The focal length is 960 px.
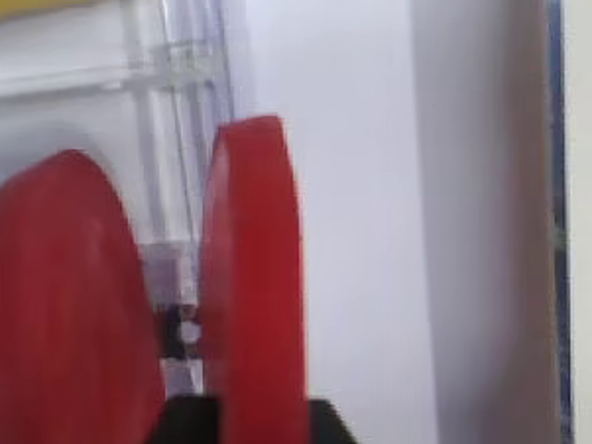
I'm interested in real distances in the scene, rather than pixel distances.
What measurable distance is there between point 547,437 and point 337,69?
0.295ft

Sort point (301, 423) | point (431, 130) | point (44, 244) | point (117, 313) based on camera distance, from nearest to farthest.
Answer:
point (301, 423)
point (44, 244)
point (117, 313)
point (431, 130)

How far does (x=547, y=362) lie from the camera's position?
8.02 inches

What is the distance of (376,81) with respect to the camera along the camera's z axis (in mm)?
192

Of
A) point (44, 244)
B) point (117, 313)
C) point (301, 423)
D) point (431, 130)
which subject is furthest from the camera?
point (431, 130)

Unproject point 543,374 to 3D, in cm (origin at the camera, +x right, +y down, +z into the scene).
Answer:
(5.2, 3.2, 20.4)

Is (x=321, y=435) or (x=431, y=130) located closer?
(x=321, y=435)

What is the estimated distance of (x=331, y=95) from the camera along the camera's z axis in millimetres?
193

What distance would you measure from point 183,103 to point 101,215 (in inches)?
1.34

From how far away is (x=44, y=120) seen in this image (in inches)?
7.81

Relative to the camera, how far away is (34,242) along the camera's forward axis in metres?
0.142

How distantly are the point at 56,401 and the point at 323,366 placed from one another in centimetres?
8.1

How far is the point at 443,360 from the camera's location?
0.205m

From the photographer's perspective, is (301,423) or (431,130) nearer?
(301,423)

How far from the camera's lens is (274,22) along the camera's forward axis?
0.191 meters

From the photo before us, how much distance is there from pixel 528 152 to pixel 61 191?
92mm

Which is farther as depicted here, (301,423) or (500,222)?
(500,222)

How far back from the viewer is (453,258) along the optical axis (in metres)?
0.200

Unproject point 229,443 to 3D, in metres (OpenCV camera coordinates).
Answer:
(-0.006, 0.021, 0.089)

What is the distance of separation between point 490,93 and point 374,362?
0.200 ft

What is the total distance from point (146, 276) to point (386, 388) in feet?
0.187

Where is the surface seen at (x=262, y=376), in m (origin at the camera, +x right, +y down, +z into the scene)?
(-0.003, 0.015, 0.092)

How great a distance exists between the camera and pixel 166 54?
19.3 centimetres
